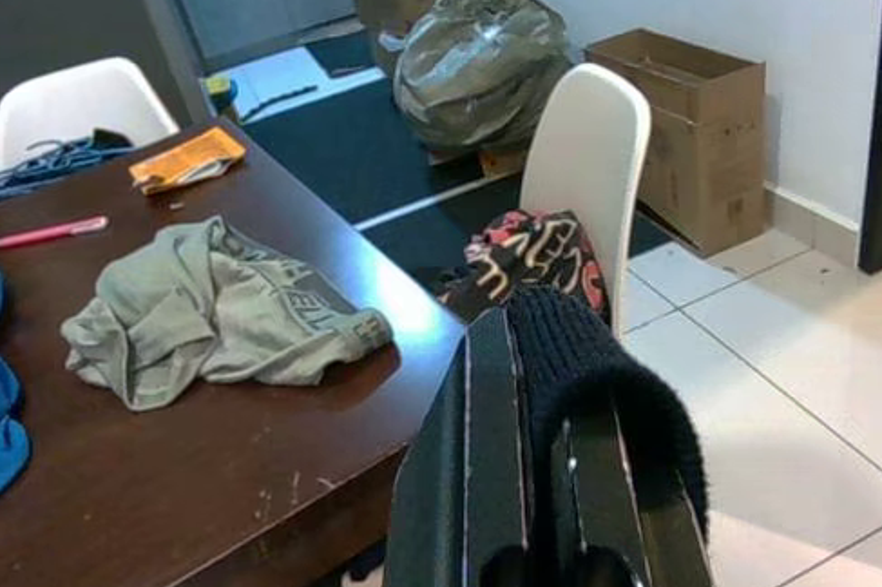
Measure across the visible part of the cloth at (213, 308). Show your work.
Real size ≈ 20.5 cm
Endpoints: (62, 331), (336, 290)
Size in pixels = √((336 − 62)² + (331 − 290)²) = 277 px
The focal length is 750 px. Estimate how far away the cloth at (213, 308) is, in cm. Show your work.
Depth = focal length × real size ÷ size in pixels = 750 × 20.5 ÷ 277 = 55.5 cm
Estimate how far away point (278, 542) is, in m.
0.399
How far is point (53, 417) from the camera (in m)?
0.522
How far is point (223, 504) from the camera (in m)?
0.416
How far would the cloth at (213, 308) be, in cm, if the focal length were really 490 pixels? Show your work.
Depth = focal length × real size ÷ size in pixels = 490 × 20.5 ÷ 277 = 36.3 cm
